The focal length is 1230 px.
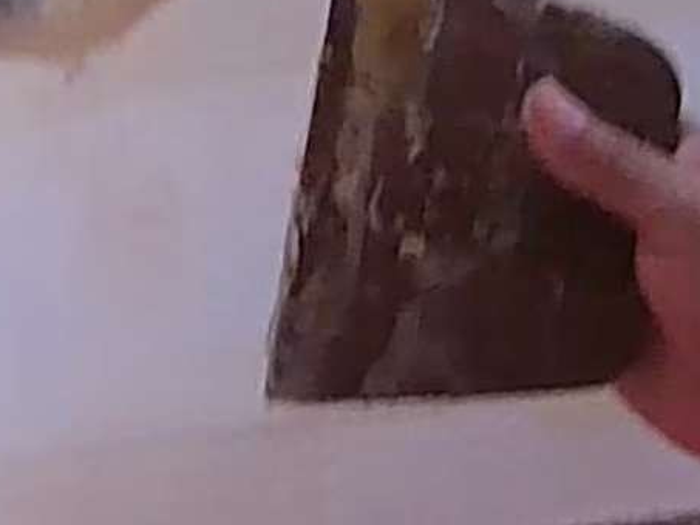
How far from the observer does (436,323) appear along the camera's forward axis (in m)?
0.383

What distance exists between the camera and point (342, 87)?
0.387 m

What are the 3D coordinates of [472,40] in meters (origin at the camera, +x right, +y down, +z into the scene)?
(0.038, -0.070, 0.385)

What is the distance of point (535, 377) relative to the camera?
0.381m

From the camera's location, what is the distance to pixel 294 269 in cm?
38.4

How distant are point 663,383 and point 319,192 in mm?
124

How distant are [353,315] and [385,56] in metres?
0.081

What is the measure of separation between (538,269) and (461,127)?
5.1 cm

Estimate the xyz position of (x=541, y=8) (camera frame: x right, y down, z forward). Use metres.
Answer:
(0.060, -0.080, 0.386)

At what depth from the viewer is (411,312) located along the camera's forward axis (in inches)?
15.07

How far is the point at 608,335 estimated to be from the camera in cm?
37.6

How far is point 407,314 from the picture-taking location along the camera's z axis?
0.383 m

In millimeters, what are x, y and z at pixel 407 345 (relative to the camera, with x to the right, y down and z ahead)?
(18, 26, 383)

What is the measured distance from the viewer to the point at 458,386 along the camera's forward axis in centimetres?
38.3

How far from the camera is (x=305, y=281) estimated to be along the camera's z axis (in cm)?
38.1

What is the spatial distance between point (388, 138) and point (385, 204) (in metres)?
0.021

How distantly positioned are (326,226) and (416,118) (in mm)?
44

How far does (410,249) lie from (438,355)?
0.113 feet
